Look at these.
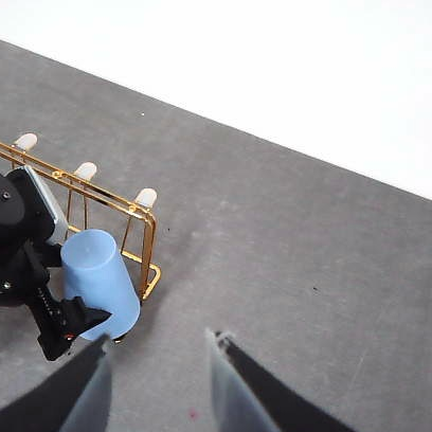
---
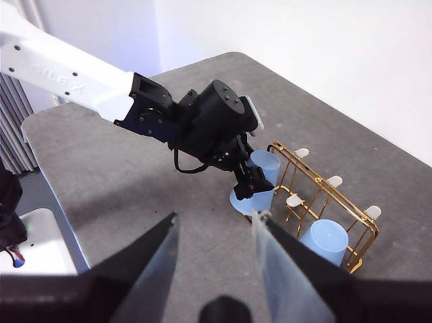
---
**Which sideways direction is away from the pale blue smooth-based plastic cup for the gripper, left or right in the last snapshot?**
Left.

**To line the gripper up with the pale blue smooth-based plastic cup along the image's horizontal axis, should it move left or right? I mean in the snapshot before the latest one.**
Left.

